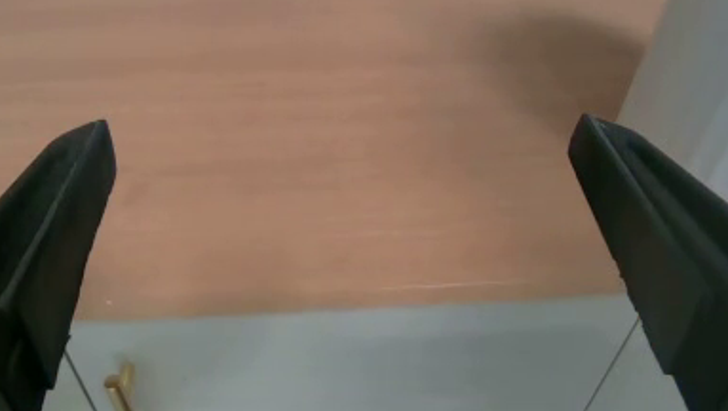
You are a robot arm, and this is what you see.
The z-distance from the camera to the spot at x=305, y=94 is 49.3 cm.
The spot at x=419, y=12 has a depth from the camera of 60.1 cm.
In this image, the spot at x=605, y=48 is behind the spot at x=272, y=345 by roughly 18.5 cm.
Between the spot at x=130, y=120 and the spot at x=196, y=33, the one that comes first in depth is the spot at x=130, y=120.
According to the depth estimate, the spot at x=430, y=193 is 42.3 cm from the camera.
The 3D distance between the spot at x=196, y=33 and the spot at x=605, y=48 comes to 37.2 cm.
